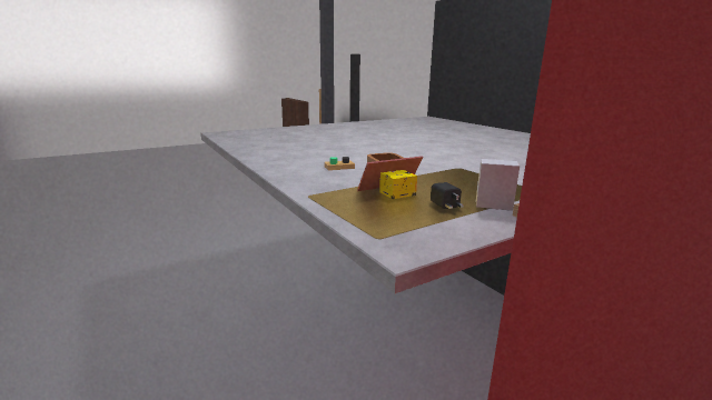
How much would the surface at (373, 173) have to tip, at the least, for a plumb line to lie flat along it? 30 degrees.
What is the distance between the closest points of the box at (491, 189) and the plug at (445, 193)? 29 millimeters.
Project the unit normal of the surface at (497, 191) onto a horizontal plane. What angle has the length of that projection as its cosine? 0 degrees.
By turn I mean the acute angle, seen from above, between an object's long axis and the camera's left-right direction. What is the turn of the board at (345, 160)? 19 degrees.
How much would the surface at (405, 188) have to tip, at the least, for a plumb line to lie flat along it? 0 degrees.
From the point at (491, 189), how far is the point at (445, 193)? 82 millimeters.
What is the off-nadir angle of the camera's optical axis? 71 degrees.
